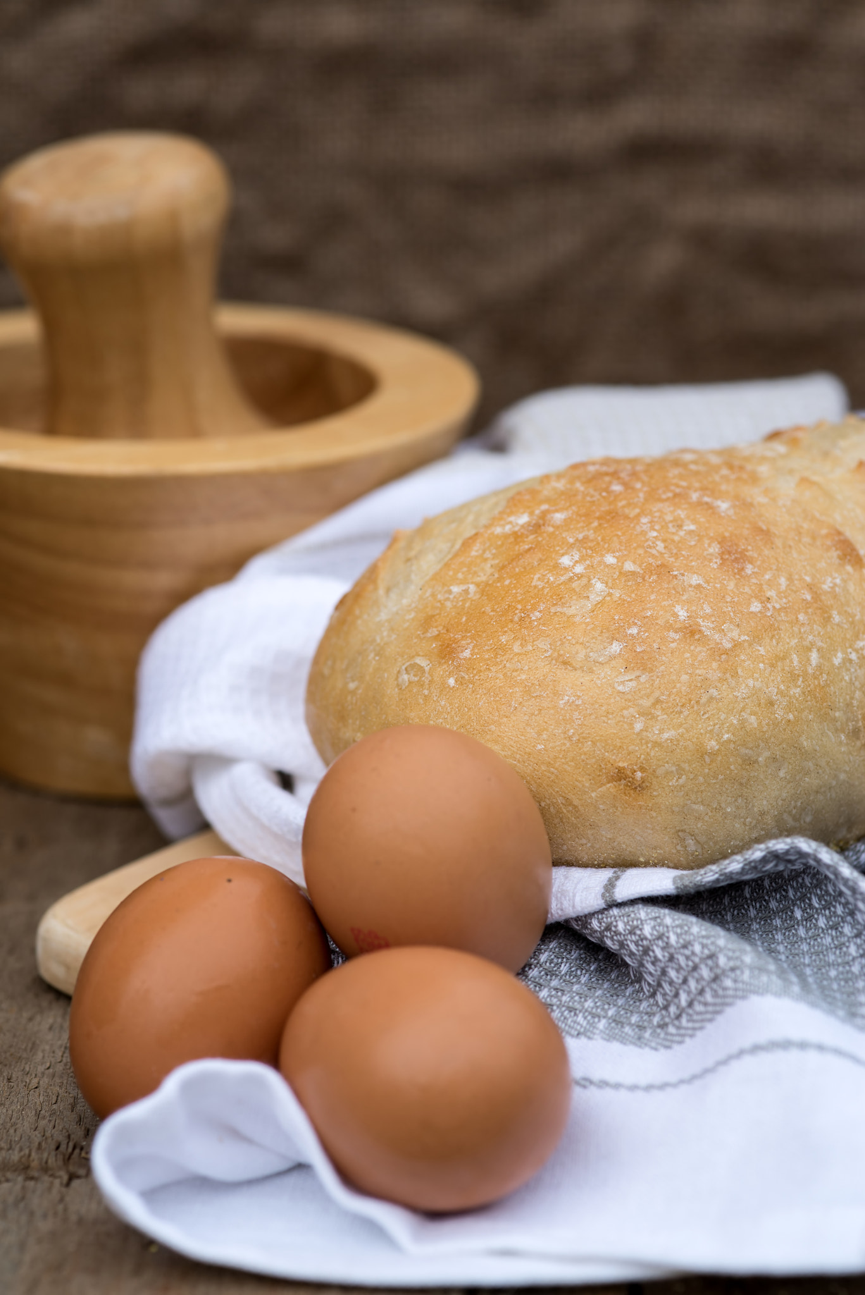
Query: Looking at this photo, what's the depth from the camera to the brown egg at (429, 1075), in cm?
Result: Approx. 30.8 centimeters
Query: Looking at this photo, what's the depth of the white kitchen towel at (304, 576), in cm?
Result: Approx. 45.5 centimeters
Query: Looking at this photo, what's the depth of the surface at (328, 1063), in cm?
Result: Approx. 31.6 centimeters
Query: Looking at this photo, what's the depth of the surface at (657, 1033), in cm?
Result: Approx. 35.4 centimeters
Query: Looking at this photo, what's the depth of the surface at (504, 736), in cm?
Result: Approx. 36.7 centimeters
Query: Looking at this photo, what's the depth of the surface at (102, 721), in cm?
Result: Approx. 48.8 centimeters
